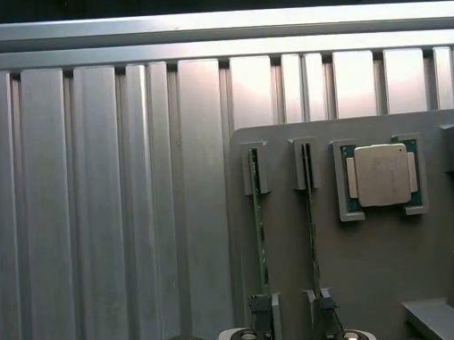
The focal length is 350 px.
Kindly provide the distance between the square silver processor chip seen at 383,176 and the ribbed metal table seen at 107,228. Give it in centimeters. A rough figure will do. about 21 centimeters
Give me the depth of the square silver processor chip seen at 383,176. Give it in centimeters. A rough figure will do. about 25 centimeters
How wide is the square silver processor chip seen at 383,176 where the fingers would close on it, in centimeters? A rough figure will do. about 4 centimeters
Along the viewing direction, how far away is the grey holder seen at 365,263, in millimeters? about 259 millimeters
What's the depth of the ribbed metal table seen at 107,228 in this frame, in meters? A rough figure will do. about 0.26 meters
